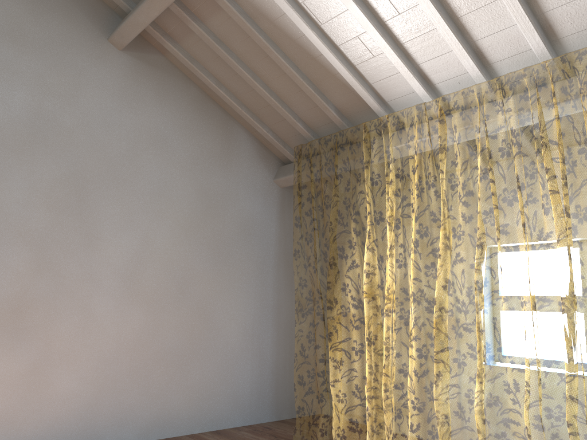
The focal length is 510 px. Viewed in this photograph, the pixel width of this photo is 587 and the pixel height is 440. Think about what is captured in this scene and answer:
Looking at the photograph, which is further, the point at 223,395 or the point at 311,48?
the point at 223,395

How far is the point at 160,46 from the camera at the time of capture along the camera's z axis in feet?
14.7

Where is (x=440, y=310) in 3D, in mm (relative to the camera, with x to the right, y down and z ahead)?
(5696, 3498, 19694)

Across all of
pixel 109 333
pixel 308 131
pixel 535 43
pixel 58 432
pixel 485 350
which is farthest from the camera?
pixel 485 350

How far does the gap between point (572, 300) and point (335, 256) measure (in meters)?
10.2

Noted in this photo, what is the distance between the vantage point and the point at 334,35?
144 inches

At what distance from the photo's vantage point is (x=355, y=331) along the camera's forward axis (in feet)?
44.3

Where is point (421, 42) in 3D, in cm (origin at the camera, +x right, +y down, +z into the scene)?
(86, -120, 342)

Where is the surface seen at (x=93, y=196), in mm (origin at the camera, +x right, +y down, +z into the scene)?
(-1579, -183, 4017)

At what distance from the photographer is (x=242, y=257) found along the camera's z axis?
16.0ft

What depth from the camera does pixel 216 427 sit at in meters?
4.49

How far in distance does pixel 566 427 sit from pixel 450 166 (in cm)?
621

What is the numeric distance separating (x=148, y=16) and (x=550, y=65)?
9.15m

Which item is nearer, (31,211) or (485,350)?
(31,211)

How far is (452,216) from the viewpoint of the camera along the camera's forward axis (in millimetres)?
12463

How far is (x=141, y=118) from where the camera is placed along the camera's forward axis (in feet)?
14.3

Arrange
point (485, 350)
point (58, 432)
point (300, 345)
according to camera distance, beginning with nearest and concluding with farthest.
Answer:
point (58, 432) < point (485, 350) < point (300, 345)

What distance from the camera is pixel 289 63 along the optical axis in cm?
400

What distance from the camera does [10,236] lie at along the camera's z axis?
3601 millimetres

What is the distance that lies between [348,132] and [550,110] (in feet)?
16.7

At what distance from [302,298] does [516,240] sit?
6504mm

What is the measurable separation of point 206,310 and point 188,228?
2.46 ft
